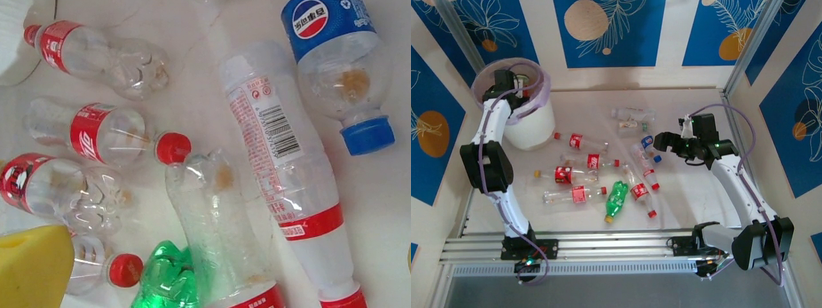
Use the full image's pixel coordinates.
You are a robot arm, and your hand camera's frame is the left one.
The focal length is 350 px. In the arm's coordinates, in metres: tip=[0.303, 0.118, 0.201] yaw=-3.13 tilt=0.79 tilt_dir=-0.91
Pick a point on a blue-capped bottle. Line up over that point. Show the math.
Blue-capped bottle: pixel (336, 58)
Where the gripper would land: (375, 195)
Gap right in the image ≈ -0.010 m
Gap up in the image ≈ 0.090 m
Image right, in the arm's axes = (cos(yaw), sin(yaw)) = (cos(-3.13), sin(-3.13)) = (-1.000, -0.012)
Image up, in the arm's axes = (-sin(yaw), cos(yaw)) = (0.012, -1.000)
Move = gap right · image right + gap up · image up = -0.010 · (-1.000, -0.012) + 0.090 · (0.012, -1.000) = (0.011, -0.090) m
Goal = tip + move = (0.303, 0.118) + (0.011, -0.090) = (0.314, 0.028) m
Distance to move = √(0.011² + (-0.090)²) = 0.091 m
Lined up already (within 0.02 m)? 0.091 ≥ 0.02, so no
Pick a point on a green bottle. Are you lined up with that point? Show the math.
Green bottle: pixel (163, 297)
Where the gripper would land: (375, 195)
Gap right in the image ≈ -0.160 m
Gap up in the image ≈ -0.086 m
Image right, in the arm's axes = (cos(yaw), sin(yaw)) = (cos(-3.13), sin(-3.13)) = (-1.000, -0.012)
Image up, in the arm's axes = (-sin(yaw), cos(yaw)) = (0.012, -1.000)
Move = gap right · image right + gap up · image up = -0.160 · (-1.000, -0.012) + (-0.086) · (0.012, -1.000) = (0.159, 0.088) m
Goal = tip + move = (0.303, 0.118) + (0.159, 0.088) = (0.462, 0.206) m
Distance to move = √(0.159² + 0.088²) = 0.182 m
Lined up (within 0.02 m)? 0.182 ≥ 0.02, so no
